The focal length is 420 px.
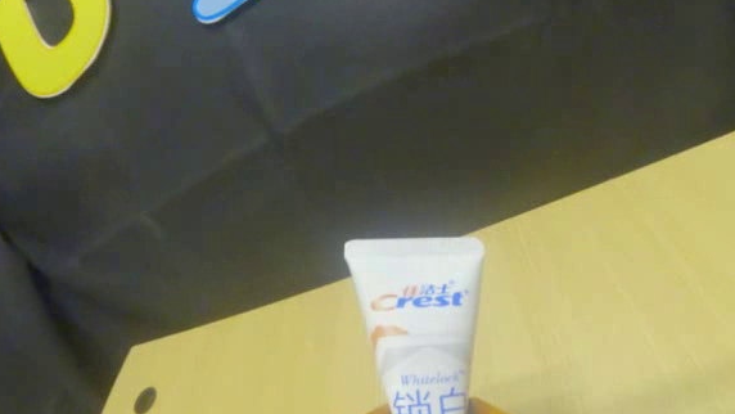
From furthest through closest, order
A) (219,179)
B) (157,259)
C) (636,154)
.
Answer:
(157,259) → (219,179) → (636,154)

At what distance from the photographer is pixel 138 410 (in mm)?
454

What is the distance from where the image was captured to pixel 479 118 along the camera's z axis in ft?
1.35

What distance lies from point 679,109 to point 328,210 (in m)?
0.45

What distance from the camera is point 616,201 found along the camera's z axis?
37.4 cm

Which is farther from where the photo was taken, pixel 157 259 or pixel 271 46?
pixel 157 259

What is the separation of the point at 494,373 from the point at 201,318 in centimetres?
53.9

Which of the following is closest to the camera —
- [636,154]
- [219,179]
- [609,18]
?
[609,18]

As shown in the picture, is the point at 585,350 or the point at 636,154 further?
the point at 636,154

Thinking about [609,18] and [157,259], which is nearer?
[609,18]

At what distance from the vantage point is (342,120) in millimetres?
438

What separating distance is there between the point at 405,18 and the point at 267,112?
7.42 inches

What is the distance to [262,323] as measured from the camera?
19.58 inches

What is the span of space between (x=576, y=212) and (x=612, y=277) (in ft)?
0.37

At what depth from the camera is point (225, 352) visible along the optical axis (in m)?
0.48

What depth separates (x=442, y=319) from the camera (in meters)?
0.11

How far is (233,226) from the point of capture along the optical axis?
539 millimetres

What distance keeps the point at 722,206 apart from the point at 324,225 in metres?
0.45

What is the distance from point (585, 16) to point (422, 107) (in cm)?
20.7

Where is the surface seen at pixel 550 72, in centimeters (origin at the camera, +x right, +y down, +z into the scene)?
(18.2, -16.1, 37.4)

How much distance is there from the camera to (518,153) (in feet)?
1.40

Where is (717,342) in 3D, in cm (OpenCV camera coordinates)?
(24.1, 10.6, 19.6)

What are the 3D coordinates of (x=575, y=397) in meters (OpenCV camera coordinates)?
(0.140, 0.151, 0.231)
